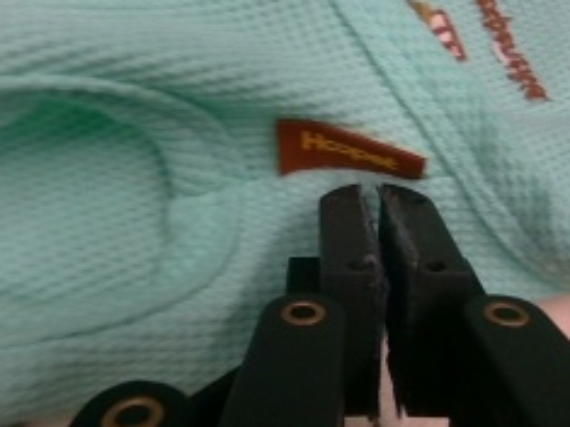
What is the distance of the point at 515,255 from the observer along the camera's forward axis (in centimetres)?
9.6

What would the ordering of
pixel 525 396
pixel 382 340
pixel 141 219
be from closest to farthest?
pixel 525 396, pixel 382 340, pixel 141 219

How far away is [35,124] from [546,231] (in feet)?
0.314

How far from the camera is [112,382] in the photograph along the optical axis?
0.088m

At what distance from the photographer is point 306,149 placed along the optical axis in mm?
98

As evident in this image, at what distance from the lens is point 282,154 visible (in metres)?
0.099

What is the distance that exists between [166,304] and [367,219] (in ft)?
0.120

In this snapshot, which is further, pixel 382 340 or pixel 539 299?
pixel 539 299

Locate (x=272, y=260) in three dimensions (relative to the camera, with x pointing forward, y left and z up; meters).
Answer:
(0.093, 0.002, -0.008)

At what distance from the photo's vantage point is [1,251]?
9.2 cm

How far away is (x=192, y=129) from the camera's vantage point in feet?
0.320

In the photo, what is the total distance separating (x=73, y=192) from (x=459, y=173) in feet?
0.232

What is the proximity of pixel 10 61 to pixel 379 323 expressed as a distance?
0.237 feet

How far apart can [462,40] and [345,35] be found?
1.32 inches

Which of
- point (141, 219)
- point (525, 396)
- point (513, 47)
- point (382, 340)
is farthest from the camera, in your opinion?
point (513, 47)

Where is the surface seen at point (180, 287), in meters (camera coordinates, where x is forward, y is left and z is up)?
(0.091, 0.017, -0.012)

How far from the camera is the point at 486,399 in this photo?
6.0cm

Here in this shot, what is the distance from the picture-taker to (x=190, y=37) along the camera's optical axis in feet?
0.307

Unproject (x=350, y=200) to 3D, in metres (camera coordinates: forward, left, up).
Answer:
(0.093, -0.012, 0.002)

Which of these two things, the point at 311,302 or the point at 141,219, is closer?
the point at 311,302

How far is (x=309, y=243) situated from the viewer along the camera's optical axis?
94 mm

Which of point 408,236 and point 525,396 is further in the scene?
point 408,236
